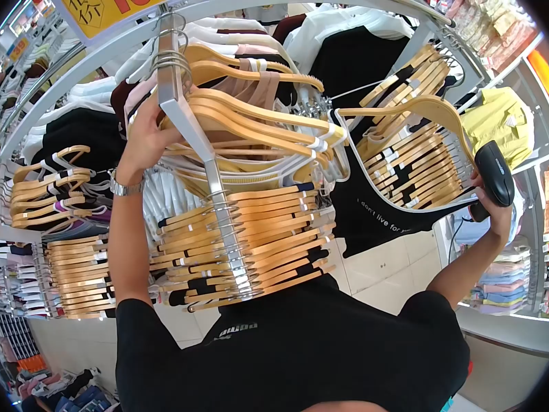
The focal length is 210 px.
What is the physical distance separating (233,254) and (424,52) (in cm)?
57.6

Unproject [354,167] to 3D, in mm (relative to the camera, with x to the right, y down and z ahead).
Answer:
(174, -83, 430)

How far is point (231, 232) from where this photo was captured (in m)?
0.28

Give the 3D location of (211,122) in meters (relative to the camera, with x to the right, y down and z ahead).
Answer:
(-0.083, -0.111, 0.255)

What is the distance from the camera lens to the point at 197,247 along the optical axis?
0.38 m

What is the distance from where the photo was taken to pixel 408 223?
1.387 feet

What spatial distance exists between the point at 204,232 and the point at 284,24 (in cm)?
77.5

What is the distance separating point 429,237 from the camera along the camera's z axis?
140.5cm

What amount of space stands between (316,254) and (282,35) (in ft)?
2.55

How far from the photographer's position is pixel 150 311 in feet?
0.90

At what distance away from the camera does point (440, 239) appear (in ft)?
4.43

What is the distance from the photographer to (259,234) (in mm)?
382

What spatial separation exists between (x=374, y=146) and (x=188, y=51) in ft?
1.69

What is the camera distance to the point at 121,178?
0.769 feet

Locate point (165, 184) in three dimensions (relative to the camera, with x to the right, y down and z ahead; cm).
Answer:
(-37.2, -7.4, 65.3)

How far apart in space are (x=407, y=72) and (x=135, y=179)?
0.56m

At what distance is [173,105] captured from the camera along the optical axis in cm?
15.4
